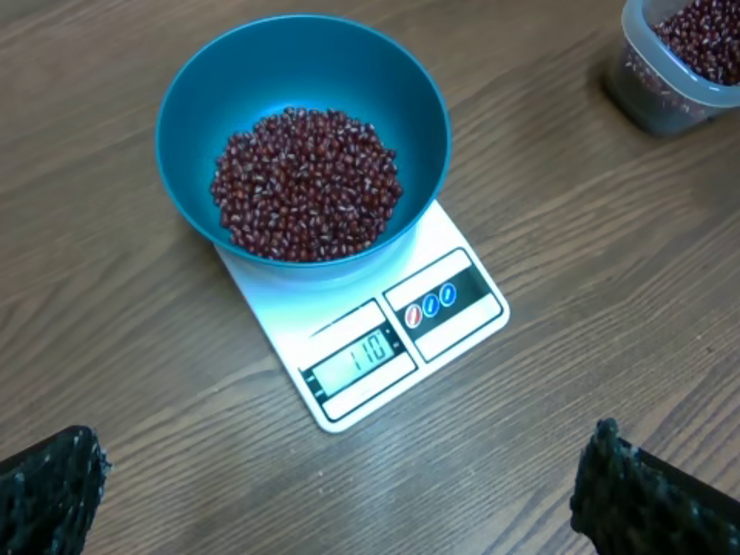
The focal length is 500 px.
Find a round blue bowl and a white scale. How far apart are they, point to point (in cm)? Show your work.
Round blue bowl: at (292, 60), depth ~ 33.3 cm
White scale: at (370, 321), depth ~ 33.4 cm
Offset across the image ~ 18.2 cm
Depth offset = 33.4 - 33.3 = 0.1 cm
Straight-line distance = sqrt(offset across the image**2 + depth offset**2) = sqrt(18.2**2 + 0.1**2) = 18.2 cm
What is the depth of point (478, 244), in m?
0.378
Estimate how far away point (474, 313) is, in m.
0.343
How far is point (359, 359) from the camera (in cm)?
32.8
